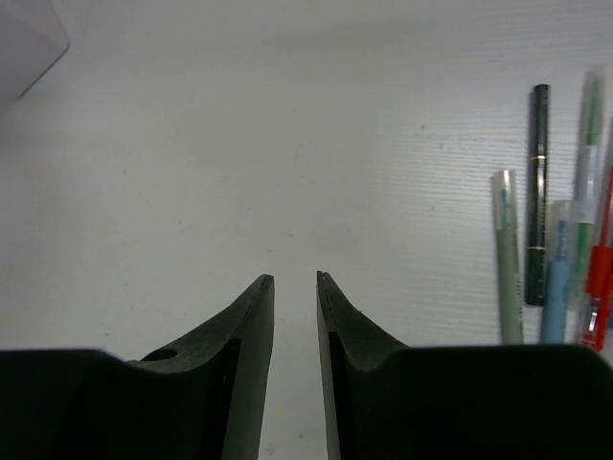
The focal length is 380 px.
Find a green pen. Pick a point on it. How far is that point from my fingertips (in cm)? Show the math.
Where the fingertips would meet: at (295, 281), depth ≈ 14.9 cm
Green pen: at (588, 165), depth ≈ 23.0 cm
Forward = object depth − fingertip depth = 23.0 − 14.9 = 8.1 cm
Right of the fingertips ≈ 17.7 cm
Down from the fingertips ≈ -6.1 cm
Straight-line distance = √(forward² + right² + down²) = √(8.1² + 17.7² + (-6.1)²) = 20.4 cm
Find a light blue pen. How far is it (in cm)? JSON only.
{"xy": [558, 258], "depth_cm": 22.9}
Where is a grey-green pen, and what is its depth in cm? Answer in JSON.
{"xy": [503, 181], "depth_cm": 24.8}
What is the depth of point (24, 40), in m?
0.35
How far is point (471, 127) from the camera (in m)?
0.26
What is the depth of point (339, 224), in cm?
28.0
